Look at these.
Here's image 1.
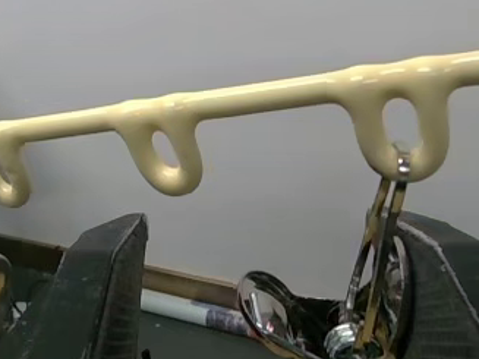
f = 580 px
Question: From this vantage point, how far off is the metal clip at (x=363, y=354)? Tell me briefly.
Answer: Looks like 106 mm.

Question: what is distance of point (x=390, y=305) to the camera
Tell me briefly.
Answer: Estimated at 108 mm.

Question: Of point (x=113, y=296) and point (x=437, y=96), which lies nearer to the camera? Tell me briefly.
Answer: Going with point (x=113, y=296).

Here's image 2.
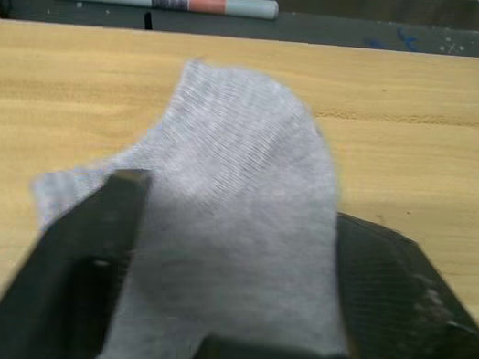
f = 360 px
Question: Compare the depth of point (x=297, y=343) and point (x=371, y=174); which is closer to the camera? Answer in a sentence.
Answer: Point (x=297, y=343) is nearer the lens.

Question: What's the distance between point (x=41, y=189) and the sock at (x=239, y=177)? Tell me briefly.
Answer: Looks like 62 mm.

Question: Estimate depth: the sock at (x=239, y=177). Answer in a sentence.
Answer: I'd say 102 mm.

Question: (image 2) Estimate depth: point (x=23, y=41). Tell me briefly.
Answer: 133 mm or so.

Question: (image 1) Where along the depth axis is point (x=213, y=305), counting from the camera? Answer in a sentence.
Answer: Point (x=213, y=305) sits about 1199 mm away.

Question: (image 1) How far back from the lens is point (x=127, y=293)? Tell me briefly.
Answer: Close to 82 mm.

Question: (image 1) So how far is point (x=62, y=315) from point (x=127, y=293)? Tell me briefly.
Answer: About 14 mm.

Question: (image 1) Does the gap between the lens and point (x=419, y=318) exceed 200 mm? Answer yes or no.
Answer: No.

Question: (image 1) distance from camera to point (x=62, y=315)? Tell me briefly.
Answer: About 69 mm.

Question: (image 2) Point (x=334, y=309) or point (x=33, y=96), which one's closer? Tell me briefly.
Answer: Should be point (x=334, y=309).

